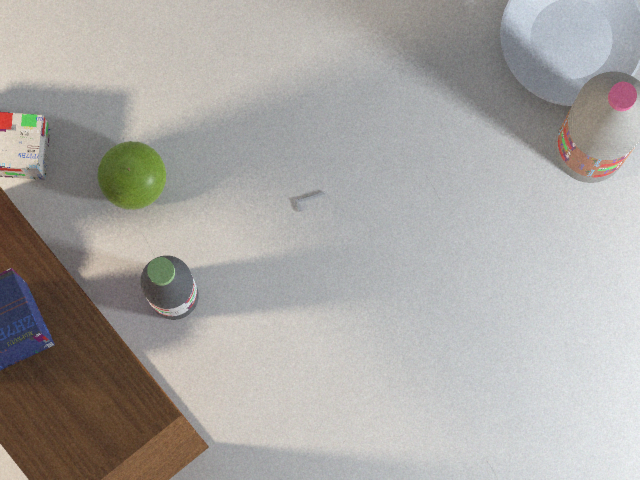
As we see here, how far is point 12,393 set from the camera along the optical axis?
2.192 m

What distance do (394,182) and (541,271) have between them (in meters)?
0.210

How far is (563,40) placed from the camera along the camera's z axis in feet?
9.209

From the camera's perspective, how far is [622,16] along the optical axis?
280.3 cm

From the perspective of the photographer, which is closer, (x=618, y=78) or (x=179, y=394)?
(x=618, y=78)

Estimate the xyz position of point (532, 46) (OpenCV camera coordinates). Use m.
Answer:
(0.263, -0.239, 2.806)

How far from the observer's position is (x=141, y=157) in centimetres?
271.7

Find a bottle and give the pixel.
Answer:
(600, 128)

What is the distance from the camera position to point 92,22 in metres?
2.815

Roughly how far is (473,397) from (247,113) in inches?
17.54

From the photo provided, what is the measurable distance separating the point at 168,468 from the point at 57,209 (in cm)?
38.2

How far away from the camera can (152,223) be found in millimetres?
2778

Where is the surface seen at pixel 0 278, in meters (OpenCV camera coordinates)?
(-0.295, 0.036, 2.098)

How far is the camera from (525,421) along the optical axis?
2.743 metres

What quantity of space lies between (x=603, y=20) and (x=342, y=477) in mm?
650

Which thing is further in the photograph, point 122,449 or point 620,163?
point 620,163

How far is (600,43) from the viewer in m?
2.806

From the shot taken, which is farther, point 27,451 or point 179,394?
point 179,394
